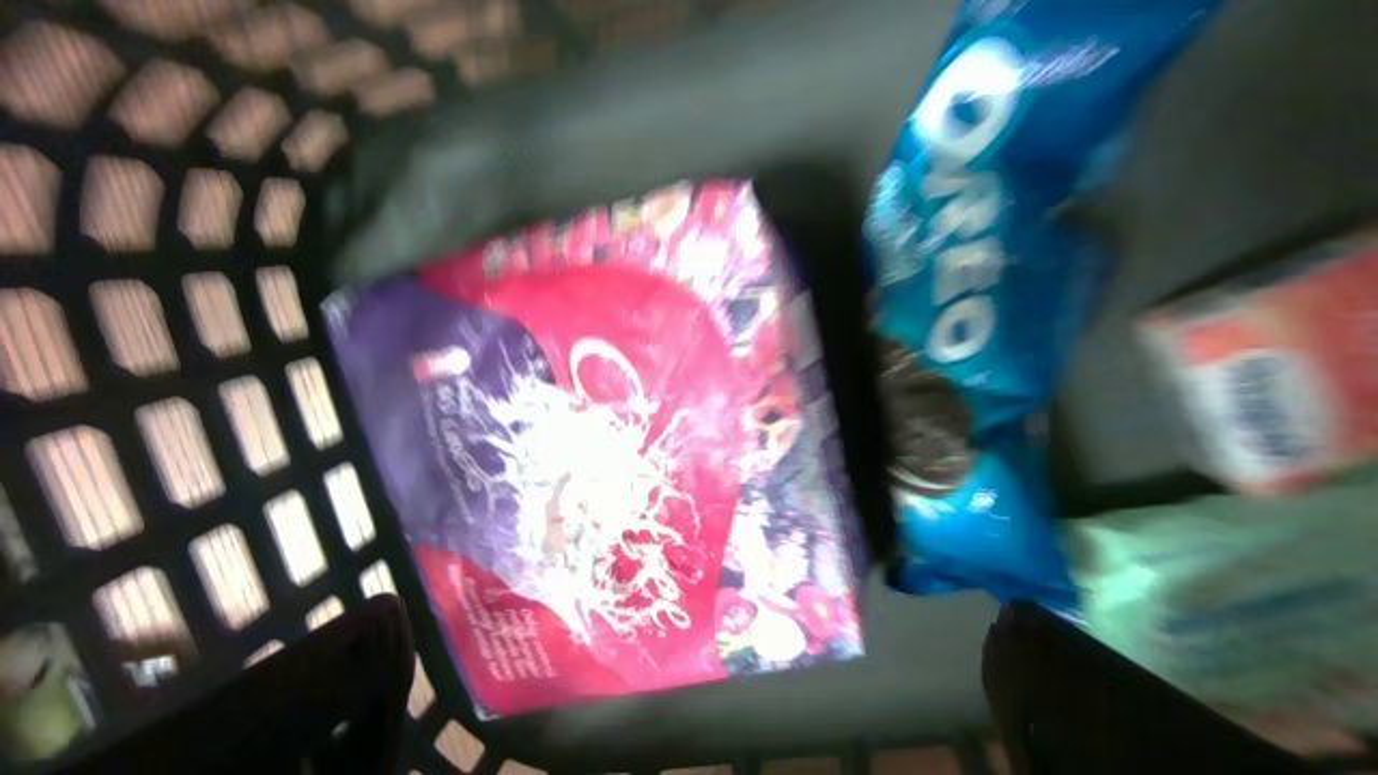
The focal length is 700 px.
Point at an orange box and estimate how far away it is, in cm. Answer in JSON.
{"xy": [1271, 388], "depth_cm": 17.6}
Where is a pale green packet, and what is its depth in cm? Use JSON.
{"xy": [1206, 603], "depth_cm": 18.8}
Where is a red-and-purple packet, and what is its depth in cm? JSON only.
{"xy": [614, 440], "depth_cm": 16.8}
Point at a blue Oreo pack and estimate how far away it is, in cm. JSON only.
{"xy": [980, 283], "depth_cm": 17.6}
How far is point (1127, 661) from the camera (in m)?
0.073
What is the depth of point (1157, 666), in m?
0.191
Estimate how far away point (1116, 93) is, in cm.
16.3
